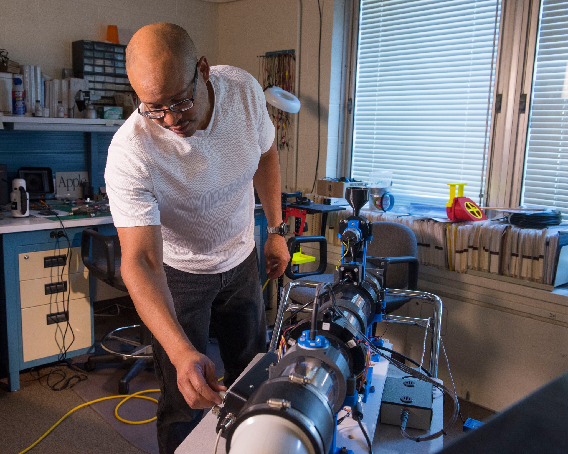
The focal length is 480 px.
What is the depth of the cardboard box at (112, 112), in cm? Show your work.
Endpoints: (103, 112), (122, 112)
Real size: about 12.6 cm
Size in pixels = 122 - 103 = 19 px
Distance from the camera = focal length * real size / size in pixels = 480 * 12.6 / 19 = 318.3 cm
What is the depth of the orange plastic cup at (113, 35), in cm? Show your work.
Endpoints: (112, 25), (112, 42)
Real size: about 12.2 cm
Size in pixels = 42 - 25 = 17 px
Distance from the camera = focal length * real size / size in pixels = 480 * 12.2 / 17 = 344.5 cm
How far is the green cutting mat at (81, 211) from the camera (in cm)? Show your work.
Endpoints: (45, 212), (107, 204)
Real size: about 35.3 cm
Size in pixels = sqrt((107 - 45)^2 + (212 - 204)^2) = 63 px
Distance from the camera = focal length * real size / size in pixels = 480 * 35.3 / 63 = 269.0 cm
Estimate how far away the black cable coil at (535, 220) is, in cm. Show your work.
Endpoints: (509, 221), (562, 218)
Real size: about 25.1 cm
Size in pixels = sqrt((562 - 509)^2 + (221 - 218)^2) = 53 px
Distance from the camera = focal length * real size / size in pixels = 480 * 25.1 / 53 = 227.3 cm
